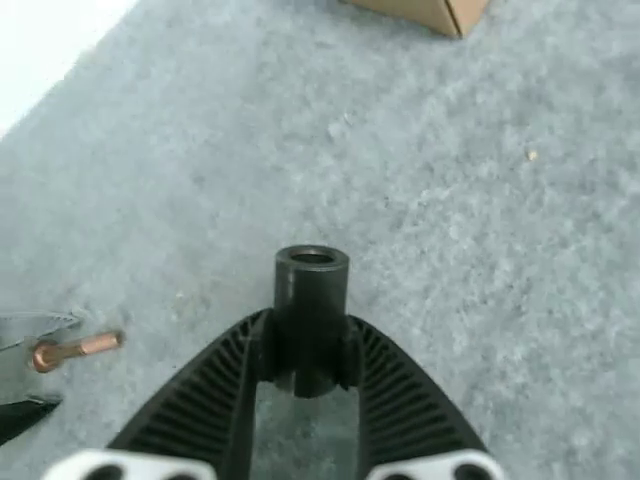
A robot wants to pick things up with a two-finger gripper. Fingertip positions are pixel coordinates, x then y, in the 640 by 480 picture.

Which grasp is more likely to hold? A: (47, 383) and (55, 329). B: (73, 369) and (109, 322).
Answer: A

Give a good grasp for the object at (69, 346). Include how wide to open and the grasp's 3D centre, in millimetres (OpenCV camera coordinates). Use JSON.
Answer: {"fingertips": [[84, 375], [85, 324]], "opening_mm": 33, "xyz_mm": [-152, 67, 280]}

